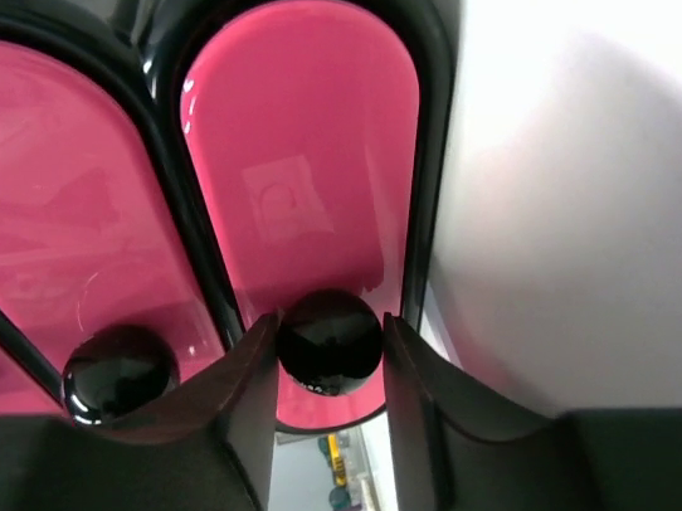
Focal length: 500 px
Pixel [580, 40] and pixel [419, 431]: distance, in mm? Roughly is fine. 65 mm
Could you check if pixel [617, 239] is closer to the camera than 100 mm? yes
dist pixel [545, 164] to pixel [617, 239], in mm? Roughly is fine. 19 mm
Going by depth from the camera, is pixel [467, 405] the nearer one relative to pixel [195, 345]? yes
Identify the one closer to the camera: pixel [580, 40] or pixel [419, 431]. pixel [580, 40]
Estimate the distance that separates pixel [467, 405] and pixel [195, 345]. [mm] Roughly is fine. 97 mm
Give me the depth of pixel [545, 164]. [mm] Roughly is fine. 78 mm
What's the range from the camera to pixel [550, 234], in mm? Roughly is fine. 80 mm
